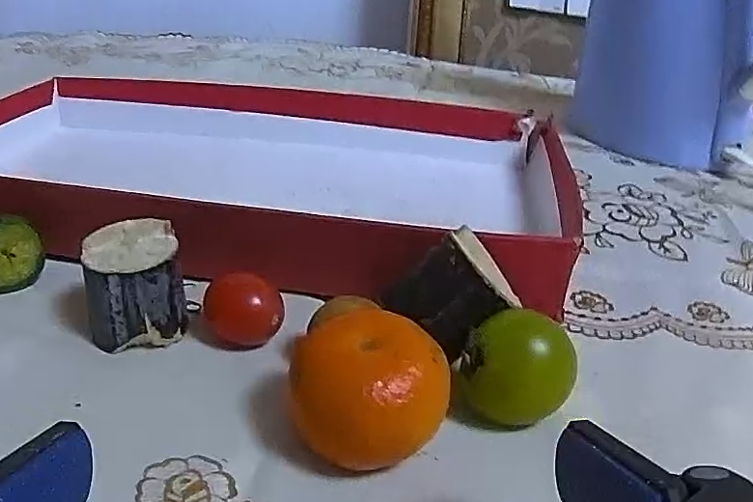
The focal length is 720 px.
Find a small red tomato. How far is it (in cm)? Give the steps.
Pixel: (244, 307)
Opposite edges: (203, 299), (283, 320)
Size in the image = sqrt((283 - 203)^2 + (320 - 299)^2) = 83 px
Real size: about 2.8 cm
Depth = focal length * real size / size in the image = 720 * 2.8 / 83 = 24.3 cm
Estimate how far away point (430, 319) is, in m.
0.22
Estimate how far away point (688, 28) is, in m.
0.44
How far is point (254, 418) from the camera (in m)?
0.20
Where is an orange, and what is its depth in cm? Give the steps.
Pixel: (368, 377)
Opposite edges: (295, 425), (441, 352)
Size in the image = sqrt((441 - 295)^2 + (425 - 352)^2) = 163 px
Real size: about 4.2 cm
Depth = focal length * real size / size in the image = 720 * 4.2 / 163 = 18.6 cm
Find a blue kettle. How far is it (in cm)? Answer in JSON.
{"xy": [679, 59], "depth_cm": 44.9}
